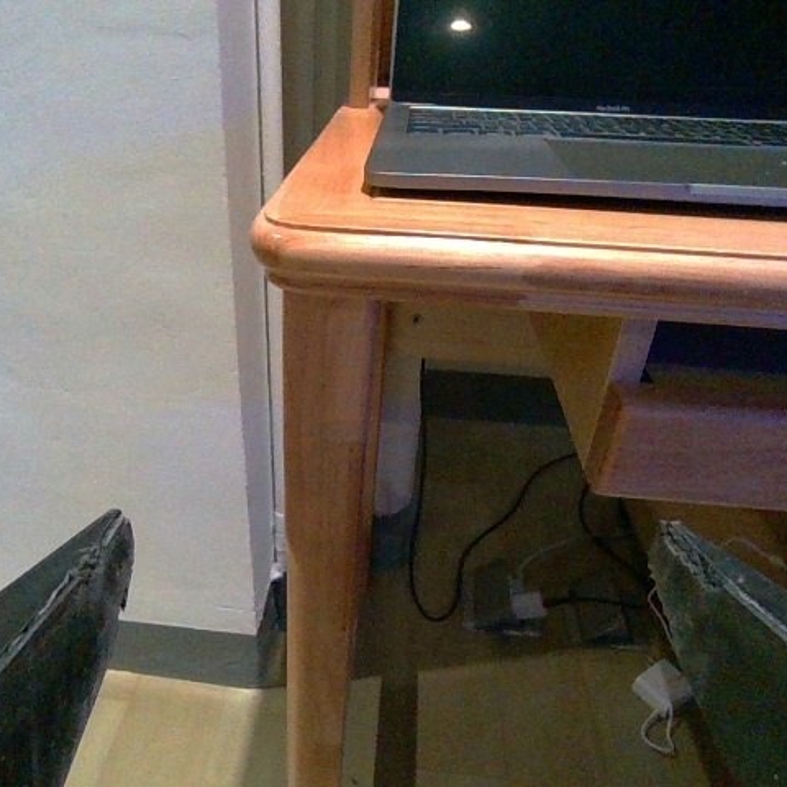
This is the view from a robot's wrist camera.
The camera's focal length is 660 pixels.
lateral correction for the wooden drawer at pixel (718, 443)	Right
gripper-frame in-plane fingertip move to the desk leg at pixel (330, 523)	Left 0.9 cm, down 15.7 cm
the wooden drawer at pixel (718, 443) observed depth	26.6 cm
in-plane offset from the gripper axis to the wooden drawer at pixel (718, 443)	Right 15.0 cm, down 7.8 cm
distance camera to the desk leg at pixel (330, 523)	34.3 cm
